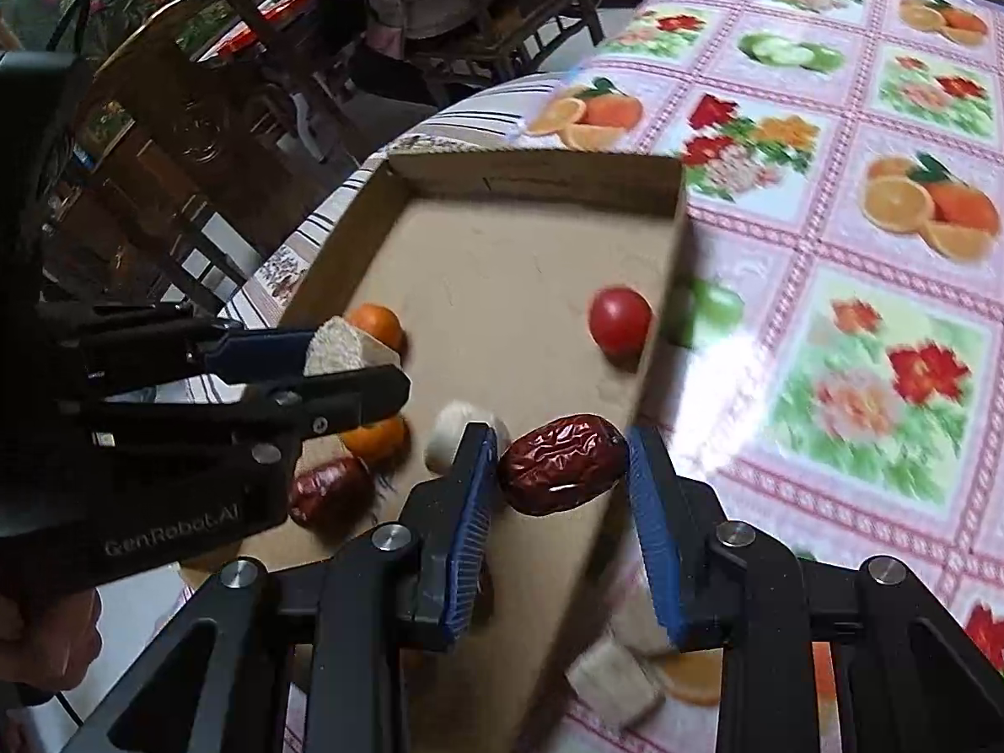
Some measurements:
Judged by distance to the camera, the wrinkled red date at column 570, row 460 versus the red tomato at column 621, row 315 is closer.
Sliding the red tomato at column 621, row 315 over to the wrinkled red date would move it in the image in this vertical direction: down.
